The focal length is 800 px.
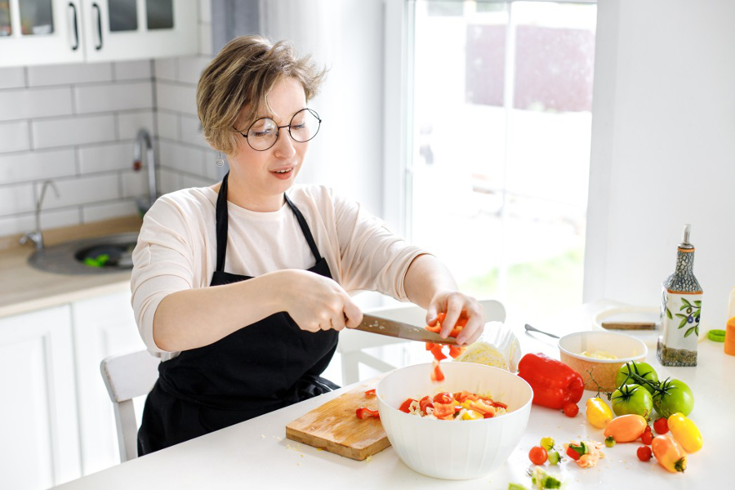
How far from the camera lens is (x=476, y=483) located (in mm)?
1208

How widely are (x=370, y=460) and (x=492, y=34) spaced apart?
1.41m

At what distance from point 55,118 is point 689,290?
2200mm

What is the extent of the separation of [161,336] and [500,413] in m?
0.60

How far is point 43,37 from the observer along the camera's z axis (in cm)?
246

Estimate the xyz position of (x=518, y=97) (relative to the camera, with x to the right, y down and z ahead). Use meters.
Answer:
(0.42, -0.41, 2.23)

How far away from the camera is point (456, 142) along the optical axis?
96.8 inches

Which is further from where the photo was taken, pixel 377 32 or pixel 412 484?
pixel 377 32

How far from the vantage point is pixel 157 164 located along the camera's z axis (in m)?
3.14

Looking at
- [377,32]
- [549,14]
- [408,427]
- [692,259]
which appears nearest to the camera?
[408,427]

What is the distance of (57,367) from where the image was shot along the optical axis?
237 cm

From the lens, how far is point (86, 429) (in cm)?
248

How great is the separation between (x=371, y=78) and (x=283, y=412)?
1.44m

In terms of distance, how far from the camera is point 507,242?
2.37m

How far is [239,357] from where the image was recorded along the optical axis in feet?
5.36

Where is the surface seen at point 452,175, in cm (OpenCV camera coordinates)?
(26, -22, 250)

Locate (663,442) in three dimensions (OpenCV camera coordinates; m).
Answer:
(0.45, 0.30, 1.23)

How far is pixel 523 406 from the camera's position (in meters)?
1.21

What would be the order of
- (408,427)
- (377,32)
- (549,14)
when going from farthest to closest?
(377,32) > (549,14) > (408,427)

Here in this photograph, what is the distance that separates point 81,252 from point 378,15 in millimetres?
1278

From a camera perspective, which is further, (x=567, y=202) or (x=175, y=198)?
(x=567, y=202)

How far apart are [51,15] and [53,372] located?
3.56ft

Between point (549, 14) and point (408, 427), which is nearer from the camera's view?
point (408, 427)
